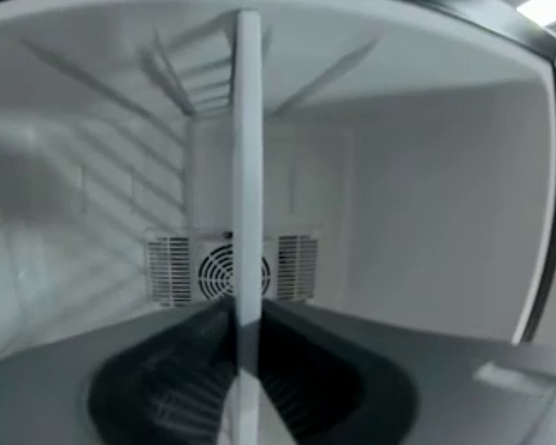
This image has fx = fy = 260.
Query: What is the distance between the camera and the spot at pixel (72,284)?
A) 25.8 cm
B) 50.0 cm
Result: A) 25.8 cm
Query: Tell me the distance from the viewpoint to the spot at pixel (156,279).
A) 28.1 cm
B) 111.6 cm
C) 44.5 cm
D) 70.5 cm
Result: A) 28.1 cm
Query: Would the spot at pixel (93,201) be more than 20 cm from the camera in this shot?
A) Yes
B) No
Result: A) Yes
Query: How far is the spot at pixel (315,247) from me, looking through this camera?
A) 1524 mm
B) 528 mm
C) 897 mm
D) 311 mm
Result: D) 311 mm
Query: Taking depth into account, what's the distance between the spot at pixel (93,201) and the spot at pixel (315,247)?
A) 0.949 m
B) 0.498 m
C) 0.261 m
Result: C) 0.261 m
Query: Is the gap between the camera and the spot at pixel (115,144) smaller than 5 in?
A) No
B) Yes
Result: A) No
